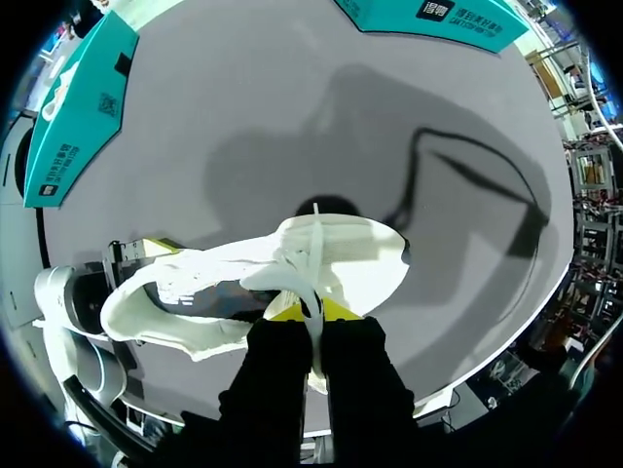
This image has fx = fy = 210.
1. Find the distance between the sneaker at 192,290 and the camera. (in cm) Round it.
I'd say 17 cm.
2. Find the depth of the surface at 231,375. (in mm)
About 223 mm.
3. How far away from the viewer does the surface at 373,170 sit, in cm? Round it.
Estimated at 21 cm.
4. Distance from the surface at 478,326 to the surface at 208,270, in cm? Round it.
39 cm
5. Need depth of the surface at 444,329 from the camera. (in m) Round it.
Approximately 0.22 m.
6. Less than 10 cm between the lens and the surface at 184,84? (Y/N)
N
